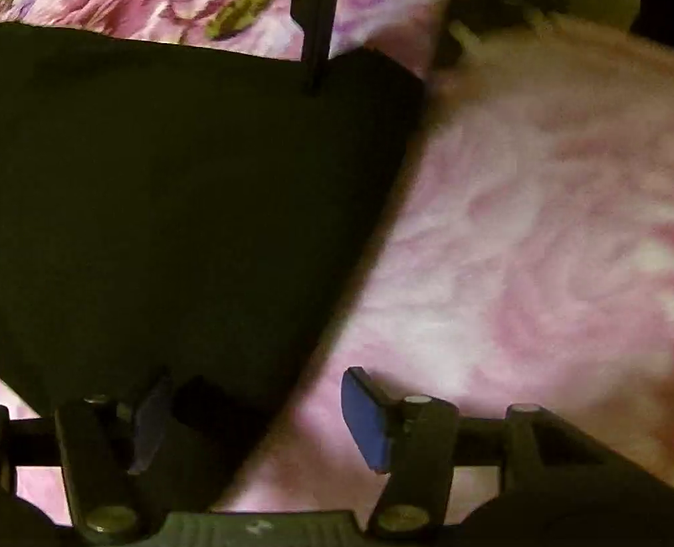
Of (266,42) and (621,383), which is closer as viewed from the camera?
(621,383)

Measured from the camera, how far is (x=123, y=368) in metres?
0.220

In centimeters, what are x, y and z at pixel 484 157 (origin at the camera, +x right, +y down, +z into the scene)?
(6.4, -4.8, 20.1)

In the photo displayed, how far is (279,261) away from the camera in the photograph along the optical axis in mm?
212

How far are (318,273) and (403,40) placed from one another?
5.28 inches

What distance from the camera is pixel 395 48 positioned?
0.240m

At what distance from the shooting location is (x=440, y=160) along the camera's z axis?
0.684 ft

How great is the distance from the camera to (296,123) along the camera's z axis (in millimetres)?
237

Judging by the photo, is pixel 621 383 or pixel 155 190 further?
pixel 155 190

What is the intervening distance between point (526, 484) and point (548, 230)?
0.430 ft

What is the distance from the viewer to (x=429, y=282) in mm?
192

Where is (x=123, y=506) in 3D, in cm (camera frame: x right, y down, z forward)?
(-2.9, 3.4, 6.1)

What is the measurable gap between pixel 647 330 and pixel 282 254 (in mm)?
151

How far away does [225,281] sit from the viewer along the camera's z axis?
0.718 feet

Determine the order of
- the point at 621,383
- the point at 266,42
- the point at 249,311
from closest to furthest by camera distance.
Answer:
the point at 621,383 → the point at 249,311 → the point at 266,42

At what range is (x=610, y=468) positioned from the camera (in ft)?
0.237

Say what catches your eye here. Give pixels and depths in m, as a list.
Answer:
- pink floral blanket [567,232]: 0.177 m
- black garment [149,206]: 0.253 m

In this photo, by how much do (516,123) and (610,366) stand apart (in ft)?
0.354
